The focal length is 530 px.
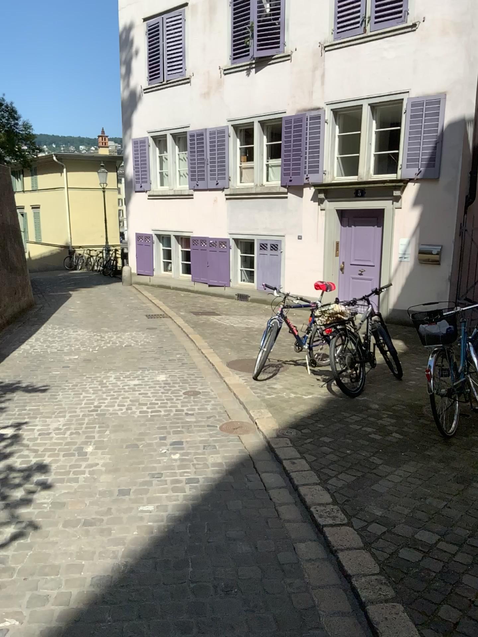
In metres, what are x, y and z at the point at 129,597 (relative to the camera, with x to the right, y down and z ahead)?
(-0.46, 1.18, 2.23)

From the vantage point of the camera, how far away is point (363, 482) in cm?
327

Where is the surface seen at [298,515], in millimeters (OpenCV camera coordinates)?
(322, 1087, 2916)

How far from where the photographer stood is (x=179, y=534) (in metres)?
2.72

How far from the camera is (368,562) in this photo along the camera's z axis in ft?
8.03

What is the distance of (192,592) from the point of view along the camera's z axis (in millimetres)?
2277

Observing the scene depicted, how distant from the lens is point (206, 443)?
12.8 ft

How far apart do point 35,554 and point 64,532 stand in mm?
210

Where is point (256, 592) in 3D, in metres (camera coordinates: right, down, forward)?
(0.07, 1.18, 2.29)

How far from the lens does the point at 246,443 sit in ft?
12.8

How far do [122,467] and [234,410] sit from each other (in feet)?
4.28

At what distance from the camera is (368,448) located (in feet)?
12.5

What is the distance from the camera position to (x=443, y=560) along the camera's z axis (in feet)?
8.18

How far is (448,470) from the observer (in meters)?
3.47

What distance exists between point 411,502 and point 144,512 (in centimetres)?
150
